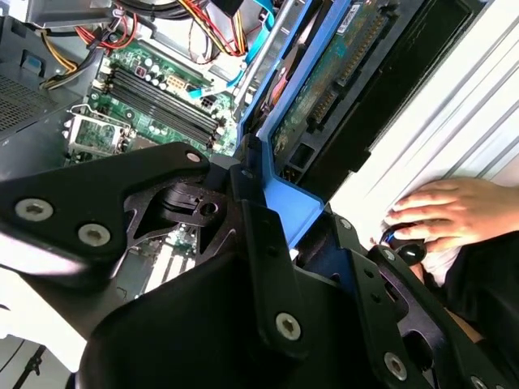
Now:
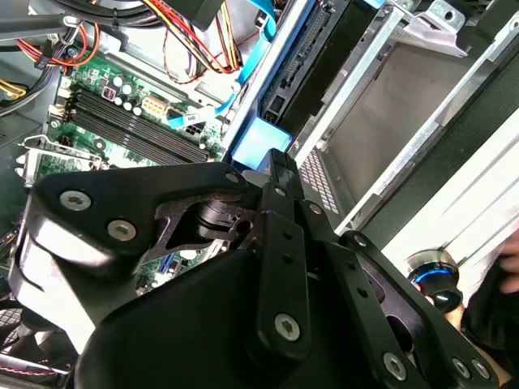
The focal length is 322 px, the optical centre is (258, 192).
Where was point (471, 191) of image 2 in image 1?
[434, 162]
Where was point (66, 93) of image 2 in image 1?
[107, 70]
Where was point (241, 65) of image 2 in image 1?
[247, 50]
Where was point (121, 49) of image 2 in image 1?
[151, 37]
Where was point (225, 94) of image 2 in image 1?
[234, 72]
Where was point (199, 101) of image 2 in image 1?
[211, 80]
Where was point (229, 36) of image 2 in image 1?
[239, 27]
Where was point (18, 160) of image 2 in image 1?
[65, 124]
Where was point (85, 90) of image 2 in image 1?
[121, 68]
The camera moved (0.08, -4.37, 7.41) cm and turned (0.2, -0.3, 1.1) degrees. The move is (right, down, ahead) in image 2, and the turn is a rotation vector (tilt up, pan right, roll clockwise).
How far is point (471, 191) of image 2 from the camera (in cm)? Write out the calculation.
In image 1: (434, 162)
Lens distortion: small
With the camera's turn undone = (434, 162) rotated by (-0.2, 0.3, -1.1) degrees = (436, 160)
Shift in x = 436 - 471 = -35 px
Pixels from centre = 436 - 258 = 178 px
Depth = (focal length × move right - pixels from centre × move ahead) / shift = (322 × 0.08 - 178 × 7.41) / (-35) = (25.76 - 1318.98) / (-35) = -1293.22 / (-35) = 36.9 cm
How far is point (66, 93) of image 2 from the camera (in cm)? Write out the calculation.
In image 1: (107, 70)
Lens distortion: small
With the camera's turn undone = (107, 70) rotated by (-0.2, 0.3, -1.1) degrees = (107, 74)
Shift in x = 107 - 66 = 41 px
Pixels from centre = 107 - 258 = -151 px
Depth = (focal length × move right - pixels from centre × move ahead) / shift = (322 × 0.08 - (-151) × 7.41) / 41 = (25.76 - (-1118.91)) / 41 = 1144.67 / 41 = 27.9 cm
